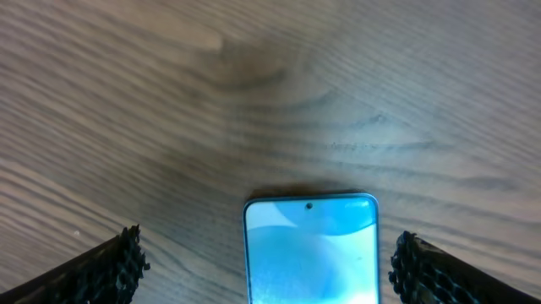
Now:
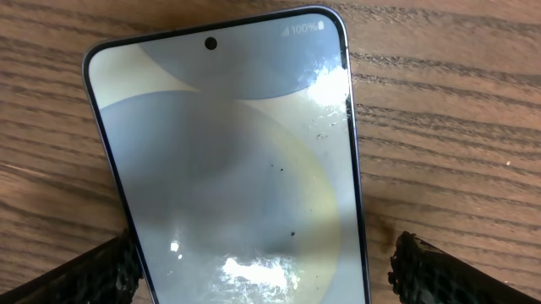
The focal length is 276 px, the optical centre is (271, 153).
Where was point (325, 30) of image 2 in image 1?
[368, 206]
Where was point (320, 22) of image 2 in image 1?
[366, 201]
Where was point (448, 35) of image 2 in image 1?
[435, 212]
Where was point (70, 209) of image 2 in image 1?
[217, 277]
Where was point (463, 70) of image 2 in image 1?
[444, 231]
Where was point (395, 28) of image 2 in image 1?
[405, 206]
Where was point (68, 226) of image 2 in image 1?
[213, 286]
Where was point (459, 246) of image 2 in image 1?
out of view
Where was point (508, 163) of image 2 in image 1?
hidden
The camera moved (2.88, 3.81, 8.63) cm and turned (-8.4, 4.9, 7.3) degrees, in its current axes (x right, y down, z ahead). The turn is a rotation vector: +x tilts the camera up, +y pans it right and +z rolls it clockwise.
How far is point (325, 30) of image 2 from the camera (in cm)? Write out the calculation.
Same point in image 1: (368, 206)
Lens distortion: small
With the camera's turn undone = (368, 206) rotated by (8.4, -4.9, -7.3) degrees = (344, 153)
Shift in y = 153 - 30 = 123 px
Pixels from centre = 153 - 153 = 0 px
Depth = (focal length × move down - pixels from centre × move ahead) / shift = (276 × 3.81 - 0 × 8.63) / 123 = (1051.56 - 0) / 123 = 1051.56 / 123 = 8.5 cm
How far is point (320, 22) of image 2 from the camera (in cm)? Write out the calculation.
Same point in image 1: (366, 201)
Lens distortion: small
With the camera's turn undone = (366, 201) rotated by (8.4, -4.9, -7.3) degrees = (342, 149)
Shift in y = 149 - 22 = 127 px
Pixels from centre = 149 - 153 = -4 px
Depth = (focal length × move down - pixels from centre × move ahead) / shift = (276 × 3.81 - (-4) × 8.63) / 127 = (1051.56 - (-34.52)) / 127 = 1086.08 / 127 = 8.6 cm
